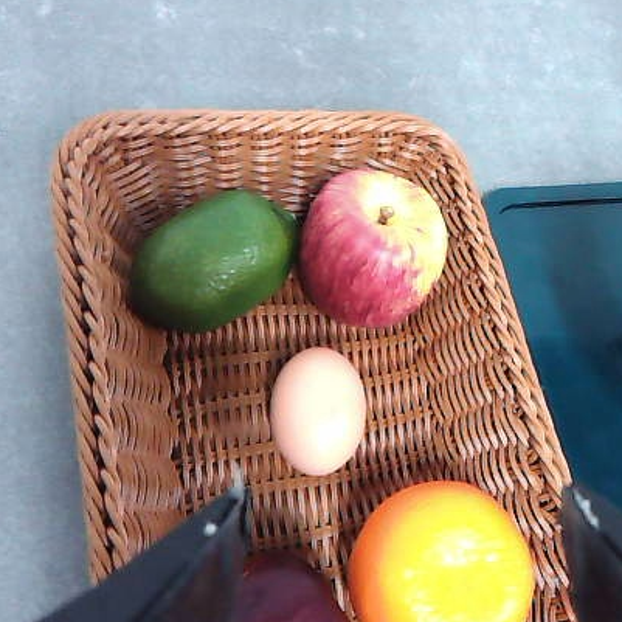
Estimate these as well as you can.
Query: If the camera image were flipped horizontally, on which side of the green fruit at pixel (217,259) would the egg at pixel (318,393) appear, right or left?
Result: Left.
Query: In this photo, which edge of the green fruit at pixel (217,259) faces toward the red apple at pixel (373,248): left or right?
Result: Right.
